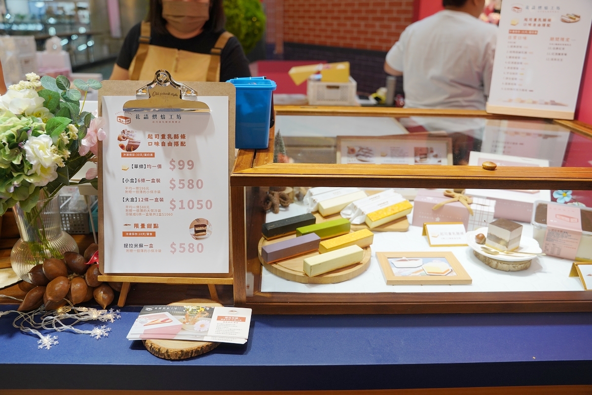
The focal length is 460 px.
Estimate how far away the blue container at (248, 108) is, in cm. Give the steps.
Edges: (252, 76), (252, 148)
Actual size ≈ 13.0 cm
Size in pixels = 148 - 76 = 72 px
Depth = focal length * actual size / size in pixels = 460 * 13.0 / 72 = 83.1 cm
